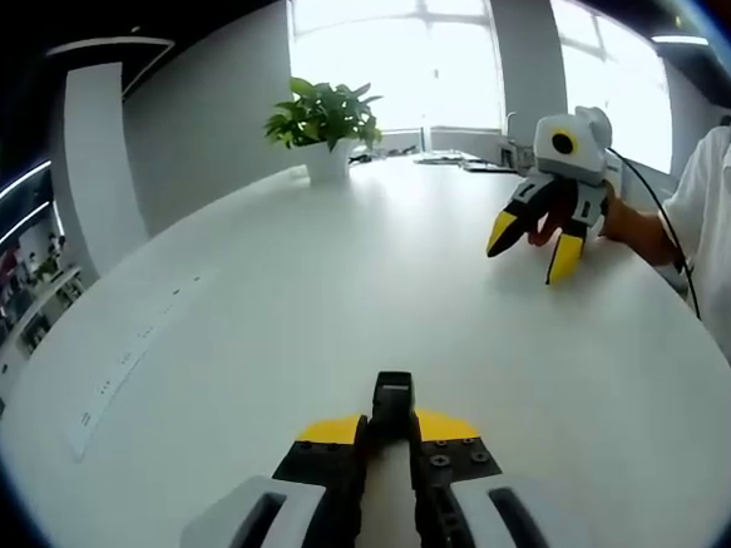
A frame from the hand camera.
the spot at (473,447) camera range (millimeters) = 67
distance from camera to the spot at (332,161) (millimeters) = 753
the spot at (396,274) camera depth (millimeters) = 252
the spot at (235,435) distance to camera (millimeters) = 120
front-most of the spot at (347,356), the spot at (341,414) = spot at (341,414)
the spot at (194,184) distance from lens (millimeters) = 2202
